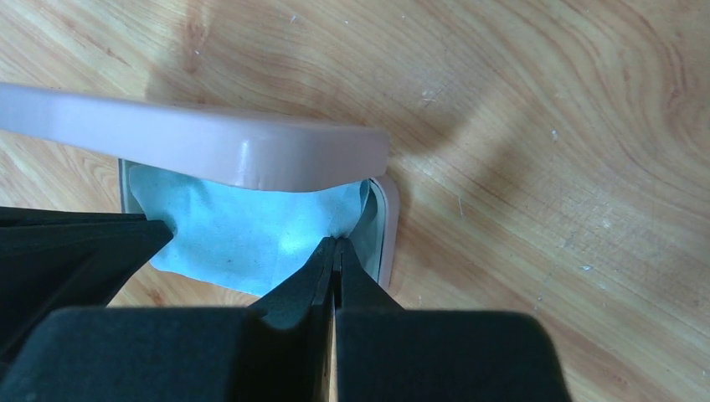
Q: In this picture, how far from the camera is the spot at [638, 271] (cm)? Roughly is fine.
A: 12 centimetres
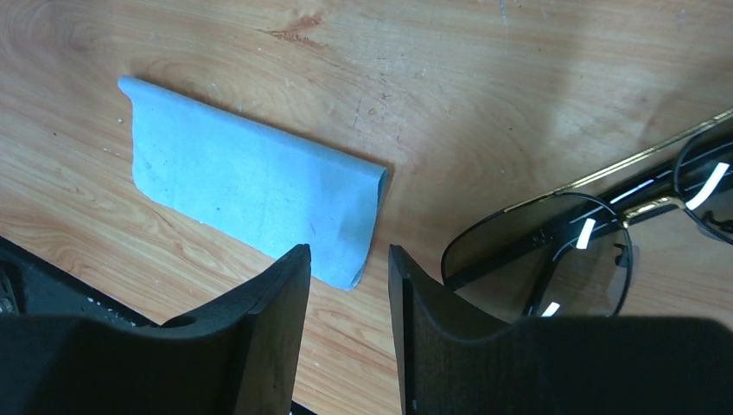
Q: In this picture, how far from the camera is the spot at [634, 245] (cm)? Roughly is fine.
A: 12 centimetres
